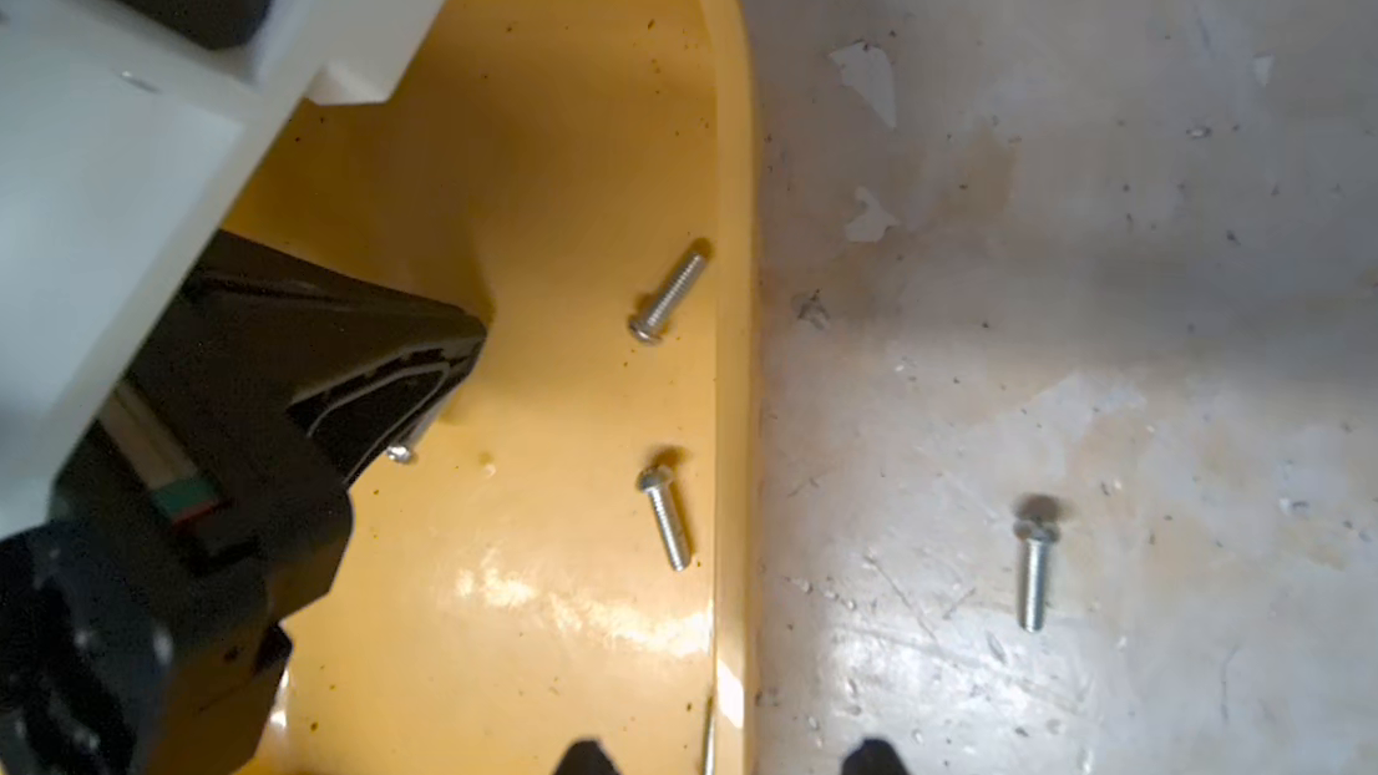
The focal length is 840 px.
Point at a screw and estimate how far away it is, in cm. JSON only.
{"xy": [655, 480], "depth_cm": 19.8}
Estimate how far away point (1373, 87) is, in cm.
16.1
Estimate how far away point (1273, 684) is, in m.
0.173
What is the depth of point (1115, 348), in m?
0.176
